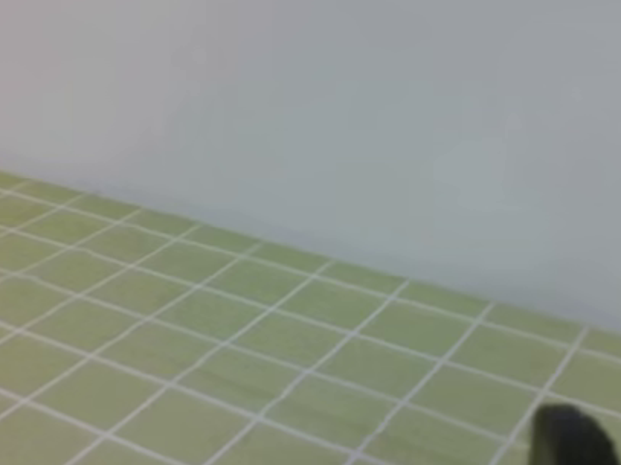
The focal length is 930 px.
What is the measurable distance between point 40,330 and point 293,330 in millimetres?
123

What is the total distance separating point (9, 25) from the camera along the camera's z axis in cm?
59.4

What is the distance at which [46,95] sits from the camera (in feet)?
1.971

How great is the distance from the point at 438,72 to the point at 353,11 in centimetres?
5.2

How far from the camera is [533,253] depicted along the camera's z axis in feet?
1.485

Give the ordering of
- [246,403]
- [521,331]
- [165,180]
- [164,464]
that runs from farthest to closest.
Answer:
[165,180], [521,331], [246,403], [164,464]

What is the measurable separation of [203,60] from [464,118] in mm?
157

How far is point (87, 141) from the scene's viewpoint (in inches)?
23.53

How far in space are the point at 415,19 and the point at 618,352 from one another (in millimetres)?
181

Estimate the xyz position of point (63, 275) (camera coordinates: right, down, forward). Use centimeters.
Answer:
(-13.4, 2.3, 50.4)

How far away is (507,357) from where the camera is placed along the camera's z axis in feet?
1.373

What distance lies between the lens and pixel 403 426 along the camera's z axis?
373 millimetres

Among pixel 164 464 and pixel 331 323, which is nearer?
pixel 164 464

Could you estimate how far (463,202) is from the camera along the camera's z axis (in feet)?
1.524

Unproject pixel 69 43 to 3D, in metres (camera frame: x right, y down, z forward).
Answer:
(-0.146, -0.114, 0.572)

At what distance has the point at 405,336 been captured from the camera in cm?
43.8

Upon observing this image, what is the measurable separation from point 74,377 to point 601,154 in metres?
0.256

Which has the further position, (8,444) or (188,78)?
(188,78)

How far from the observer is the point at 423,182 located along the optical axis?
473 millimetres

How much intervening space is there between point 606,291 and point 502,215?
0.061 metres

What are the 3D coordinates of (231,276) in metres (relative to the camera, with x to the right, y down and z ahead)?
(-0.043, 0.024, 0.497)

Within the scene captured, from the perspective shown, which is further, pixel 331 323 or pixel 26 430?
pixel 331 323

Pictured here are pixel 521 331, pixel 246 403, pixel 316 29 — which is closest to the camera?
pixel 246 403
